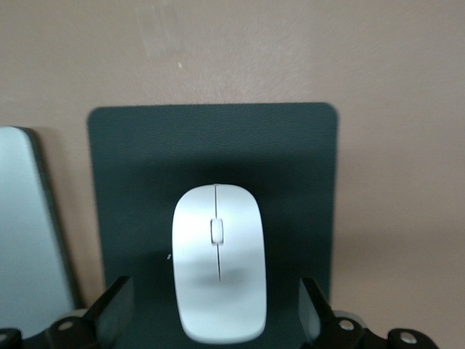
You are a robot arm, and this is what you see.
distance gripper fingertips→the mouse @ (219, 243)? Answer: 2.6 centimeters
